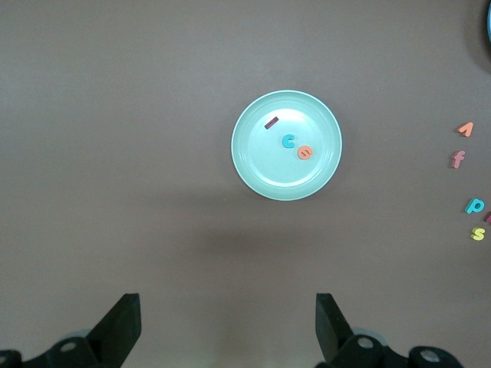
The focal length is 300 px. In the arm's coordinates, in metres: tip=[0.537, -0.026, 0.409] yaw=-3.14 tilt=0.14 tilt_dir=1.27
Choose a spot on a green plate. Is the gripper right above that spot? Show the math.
Green plate: pixel (265, 175)
Spot straight below the gripper: (251, 173)
Gap right in the image ≈ 0.026 m
Gap up in the image ≈ -0.006 m
Image right, in the arm's axes = (cos(yaw), sin(yaw)) = (cos(-3.14), sin(-3.14)) = (-1.000, -0.002)
Image up, in the arm's axes = (-sin(yaw), cos(yaw)) = (0.002, -1.000)
Move = gap right · image right + gap up · image up = 0.026 · (-1.000, -0.002) + (-0.006) · (0.002, -1.000) = (-0.026, 0.006) m
Target = tip + move = (0.537, -0.026) + (-0.026, 0.006) = (0.511, -0.020) m
Distance to move = √((-0.026)² + 0.006²) = 0.027 m
Lined up (within 0.02 m)? 0.027 ≥ 0.02, so no
